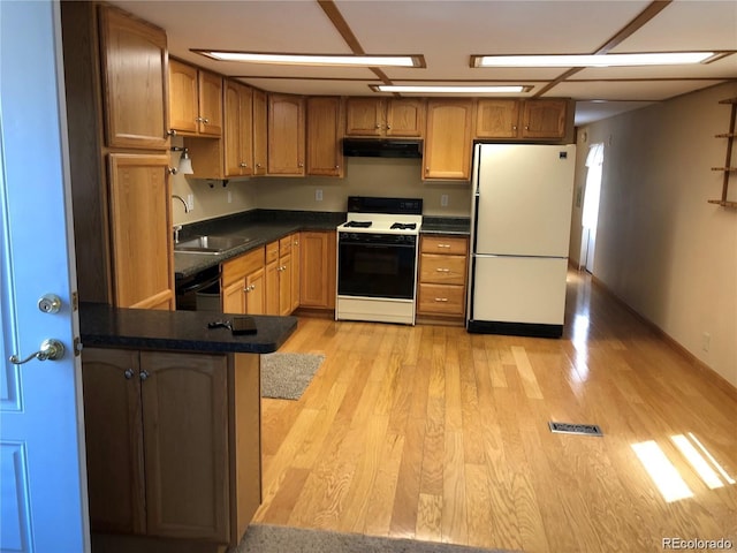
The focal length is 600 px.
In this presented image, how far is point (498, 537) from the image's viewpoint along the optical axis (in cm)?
244

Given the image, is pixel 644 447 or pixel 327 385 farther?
pixel 327 385

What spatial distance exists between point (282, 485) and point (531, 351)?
2.73 metres

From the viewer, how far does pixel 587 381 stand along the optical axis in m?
4.22

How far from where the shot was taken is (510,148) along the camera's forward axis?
16.5 ft

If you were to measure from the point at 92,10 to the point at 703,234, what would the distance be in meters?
4.29

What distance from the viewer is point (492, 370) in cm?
444

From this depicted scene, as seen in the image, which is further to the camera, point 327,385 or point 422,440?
point 327,385

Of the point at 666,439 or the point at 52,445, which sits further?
the point at 666,439

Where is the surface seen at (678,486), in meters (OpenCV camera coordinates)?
(1.45, 0.99, 2.83)

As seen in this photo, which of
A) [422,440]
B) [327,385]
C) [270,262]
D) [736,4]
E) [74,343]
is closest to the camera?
[74,343]

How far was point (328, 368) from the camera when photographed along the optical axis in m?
4.40

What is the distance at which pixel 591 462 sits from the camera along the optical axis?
306 centimetres

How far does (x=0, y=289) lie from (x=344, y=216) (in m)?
4.63

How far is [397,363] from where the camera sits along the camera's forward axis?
14.9 feet

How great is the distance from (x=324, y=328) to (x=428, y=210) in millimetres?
1603

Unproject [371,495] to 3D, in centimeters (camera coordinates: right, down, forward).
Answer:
(1, 99, 272)

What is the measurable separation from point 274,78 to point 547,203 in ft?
8.01

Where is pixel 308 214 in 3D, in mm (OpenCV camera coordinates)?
(-619, -631, 6184)

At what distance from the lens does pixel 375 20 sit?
2529 mm

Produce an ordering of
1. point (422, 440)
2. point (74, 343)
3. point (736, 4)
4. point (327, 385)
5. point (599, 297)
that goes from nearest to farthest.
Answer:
point (74, 343) < point (736, 4) < point (422, 440) < point (327, 385) < point (599, 297)

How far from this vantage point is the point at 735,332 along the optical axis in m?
3.99

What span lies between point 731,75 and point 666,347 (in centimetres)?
221
